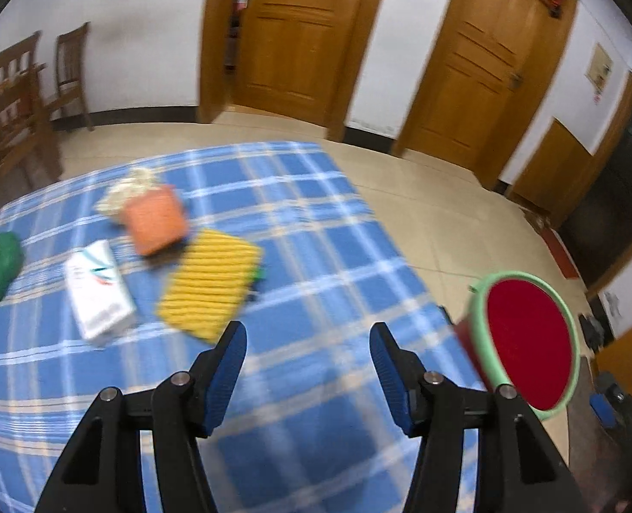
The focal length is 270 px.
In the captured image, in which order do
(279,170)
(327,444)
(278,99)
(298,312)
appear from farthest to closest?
(278,99) > (279,170) > (298,312) > (327,444)

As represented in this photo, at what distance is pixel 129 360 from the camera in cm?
14.9

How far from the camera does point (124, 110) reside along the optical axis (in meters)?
1.339

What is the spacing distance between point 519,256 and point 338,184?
1643 mm

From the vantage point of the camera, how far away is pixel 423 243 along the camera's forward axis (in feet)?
3.873

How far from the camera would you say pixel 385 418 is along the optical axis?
0.535 feet

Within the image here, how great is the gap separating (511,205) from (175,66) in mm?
2761

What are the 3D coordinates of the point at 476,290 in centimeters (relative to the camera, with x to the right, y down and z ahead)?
(23.1, 4.8, 33.0)

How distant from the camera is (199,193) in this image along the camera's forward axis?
10.71 inches

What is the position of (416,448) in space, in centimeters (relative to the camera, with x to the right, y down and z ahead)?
(7.6, 14.3, 14.9)

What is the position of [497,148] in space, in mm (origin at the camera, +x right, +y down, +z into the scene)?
(1477, -884, 1650)

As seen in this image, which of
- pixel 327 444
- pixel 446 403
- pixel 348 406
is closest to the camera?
pixel 446 403

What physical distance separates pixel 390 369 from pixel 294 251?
0.562 ft

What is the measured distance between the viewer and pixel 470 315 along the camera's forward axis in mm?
297

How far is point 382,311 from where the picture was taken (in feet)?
0.732

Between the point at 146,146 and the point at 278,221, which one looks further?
the point at 146,146

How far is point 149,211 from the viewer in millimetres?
176

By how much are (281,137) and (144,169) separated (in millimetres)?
1473

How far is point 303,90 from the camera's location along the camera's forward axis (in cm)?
159.3

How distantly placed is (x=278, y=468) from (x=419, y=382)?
0.413 ft

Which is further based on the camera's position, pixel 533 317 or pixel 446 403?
pixel 533 317

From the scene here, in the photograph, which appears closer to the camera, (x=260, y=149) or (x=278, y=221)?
(x=278, y=221)

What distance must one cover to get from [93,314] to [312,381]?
6.85 inches
